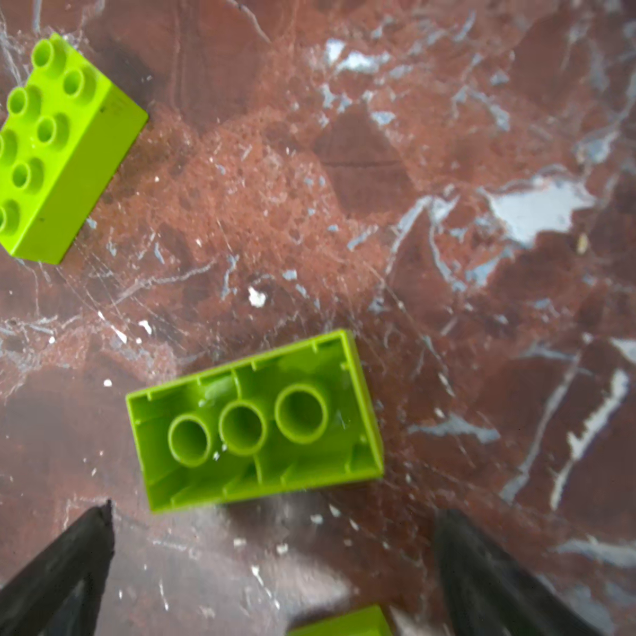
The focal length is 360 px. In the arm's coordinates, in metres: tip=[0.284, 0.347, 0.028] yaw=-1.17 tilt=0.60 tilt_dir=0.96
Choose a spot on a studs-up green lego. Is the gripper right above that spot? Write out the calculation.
Studs-up green lego: pixel (64, 140)
Going straight down, the gripper lands at: (284, 495)
Gap right in the image ≈ -0.065 m
Gap up in the image ≈ 0.105 m
Image right, in the arm's axes = (cos(yaw), sin(yaw)) = (cos(-1.17), sin(-1.17)) = (0.390, -0.921)
Image up, in the arm's axes = (-sin(yaw), cos(yaw)) = (0.921, 0.390)
Move = gap right × image right + gap up × image up = -0.065 × (0.390, -0.921) + 0.105 × (0.921, 0.390) = (0.071, 0.101) m
Goal = tip + move = (0.284, 0.347) + (0.071, 0.101) = (0.355, 0.448) m
Length of the move = √(0.071² + 0.101²) = 0.123 m
Lined up (within 0.02 m)? 0.123 ≥ 0.02, so no
